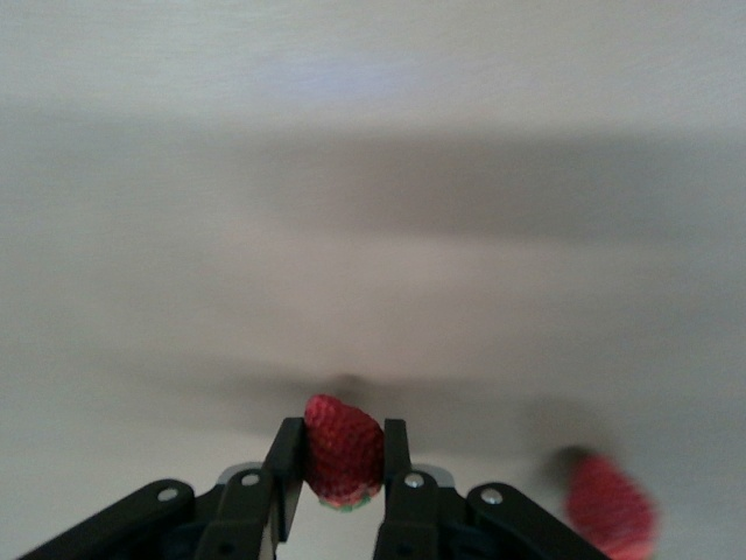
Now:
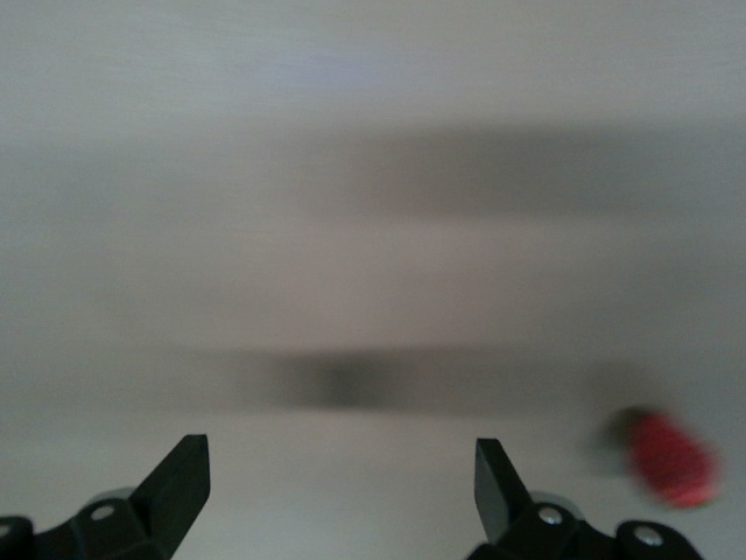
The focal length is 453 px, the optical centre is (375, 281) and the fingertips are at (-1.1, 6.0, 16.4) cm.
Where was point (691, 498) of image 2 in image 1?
[627, 557]
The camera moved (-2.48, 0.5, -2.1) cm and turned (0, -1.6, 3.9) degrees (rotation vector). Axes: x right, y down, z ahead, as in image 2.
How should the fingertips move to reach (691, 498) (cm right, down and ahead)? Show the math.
Match in image 1: (627, 557)
Lens distortion: small
With the camera's turn undone = (627, 557) rotated by (0, 1.6, -3.9) degrees = (662, 543)
Disparity in y = 543 - 498 = 45 px
Pixels from centre = 543 - 281 = 262 px
Depth = (focal length × move down - pixels from centre × move ahead) / disparity = (453 × 0.5 - 262 × (-2.1)) / 45 = (226.5 - (-550.2)) / 45 = 776.7 / 45 = 17.3 cm
Right of the camera ≈ 12.3 cm
Down from the camera ≈ 8.3 cm
Offset = (right, down, depth) - fingertips = (12.3, 8.3, 17.3) - (-1.1, 6.0, 16.4) = (13.4, 2.3, 0.9) cm
Between the fingers? no
